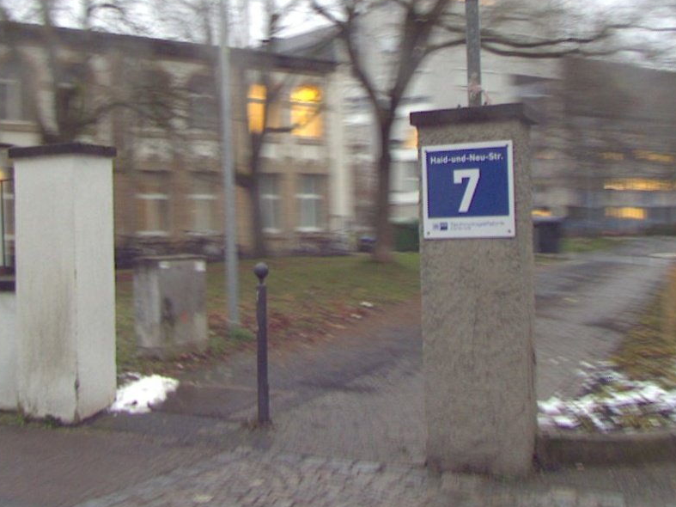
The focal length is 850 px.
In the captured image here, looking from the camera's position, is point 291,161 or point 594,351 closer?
point 594,351

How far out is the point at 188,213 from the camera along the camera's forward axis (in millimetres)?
30551

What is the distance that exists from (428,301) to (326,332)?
203 inches

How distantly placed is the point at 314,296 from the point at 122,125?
17580 millimetres

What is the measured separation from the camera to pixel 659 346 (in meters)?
8.36

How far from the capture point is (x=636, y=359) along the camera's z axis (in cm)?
762

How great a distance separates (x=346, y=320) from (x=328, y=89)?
81.7ft

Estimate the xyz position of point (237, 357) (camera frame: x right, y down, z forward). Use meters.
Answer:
(-0.96, 0.94, 8.00)

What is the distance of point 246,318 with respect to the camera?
421 inches

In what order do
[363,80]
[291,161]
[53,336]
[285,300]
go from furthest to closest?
1. [291,161]
2. [363,80]
3. [285,300]
4. [53,336]

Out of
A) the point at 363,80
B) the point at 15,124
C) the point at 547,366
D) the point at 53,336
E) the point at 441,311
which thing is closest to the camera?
the point at 441,311

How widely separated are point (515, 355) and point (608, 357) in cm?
82

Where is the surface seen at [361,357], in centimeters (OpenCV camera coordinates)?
(19, 94, 821)

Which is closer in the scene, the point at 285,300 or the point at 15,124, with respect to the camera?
the point at 285,300

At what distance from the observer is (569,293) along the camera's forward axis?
1367 centimetres

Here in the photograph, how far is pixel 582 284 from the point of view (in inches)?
593

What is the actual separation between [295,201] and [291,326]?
23.9 m

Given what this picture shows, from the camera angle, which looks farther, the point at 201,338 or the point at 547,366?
the point at 201,338

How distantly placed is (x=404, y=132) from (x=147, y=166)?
36.6m

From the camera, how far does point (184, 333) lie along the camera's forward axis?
26.9 feet

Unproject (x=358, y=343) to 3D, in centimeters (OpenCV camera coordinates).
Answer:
(19, 91, 911)

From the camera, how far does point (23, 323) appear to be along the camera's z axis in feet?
19.8

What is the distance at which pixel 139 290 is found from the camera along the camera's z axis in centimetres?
803
